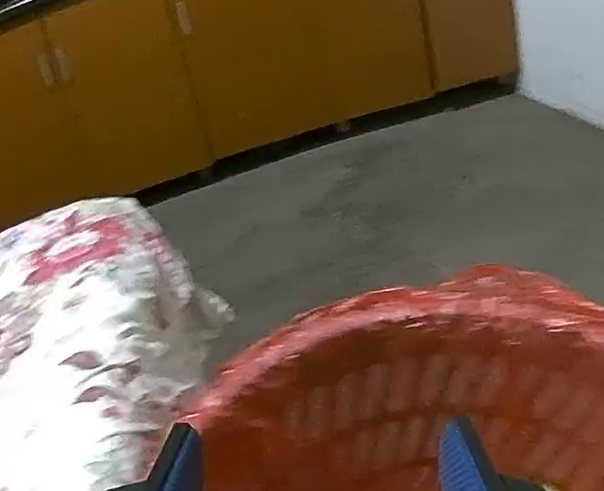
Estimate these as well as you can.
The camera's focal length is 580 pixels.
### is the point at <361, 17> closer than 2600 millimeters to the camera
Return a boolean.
True

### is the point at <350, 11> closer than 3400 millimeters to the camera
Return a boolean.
True

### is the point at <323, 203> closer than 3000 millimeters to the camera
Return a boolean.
True

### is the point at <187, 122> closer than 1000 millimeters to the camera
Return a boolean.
False

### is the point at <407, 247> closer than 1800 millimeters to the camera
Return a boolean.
True

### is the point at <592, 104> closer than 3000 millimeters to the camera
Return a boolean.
True

